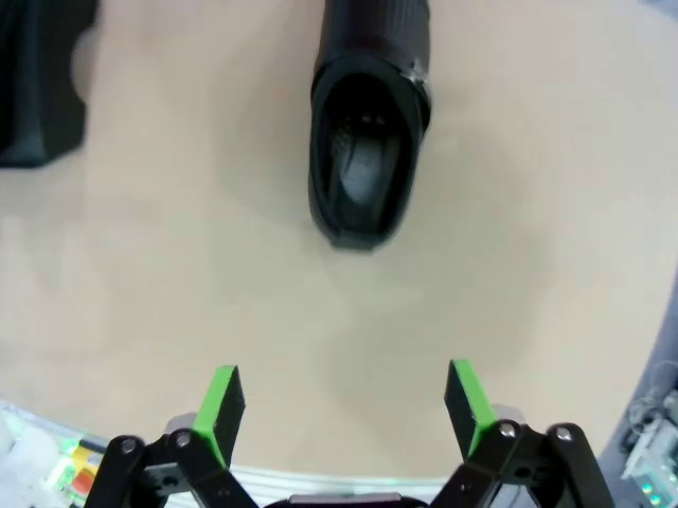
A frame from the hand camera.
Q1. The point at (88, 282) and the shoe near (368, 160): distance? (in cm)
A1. 31.5 centimetres

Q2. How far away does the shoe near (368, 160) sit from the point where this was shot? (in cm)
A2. 23.7 centimetres

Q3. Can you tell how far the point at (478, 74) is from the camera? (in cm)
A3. 29.1 centimetres

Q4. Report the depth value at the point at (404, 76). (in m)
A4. 0.217 metres

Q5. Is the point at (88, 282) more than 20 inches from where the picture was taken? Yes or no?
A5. No

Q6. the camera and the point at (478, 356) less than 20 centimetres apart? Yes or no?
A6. No

